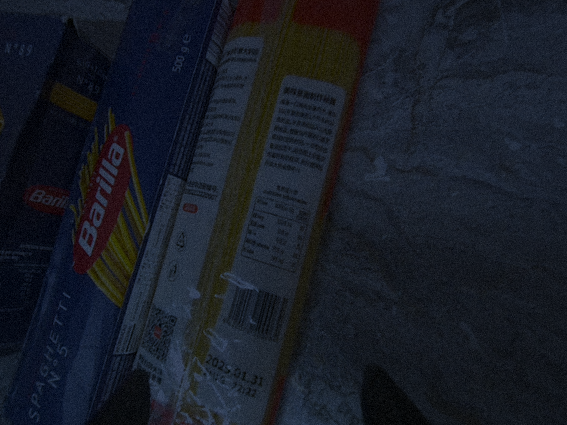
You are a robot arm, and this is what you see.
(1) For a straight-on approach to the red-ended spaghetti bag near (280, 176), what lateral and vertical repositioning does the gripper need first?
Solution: 0.017 m to the right, 0.029 m up
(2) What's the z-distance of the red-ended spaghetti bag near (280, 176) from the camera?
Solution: 0.159 m
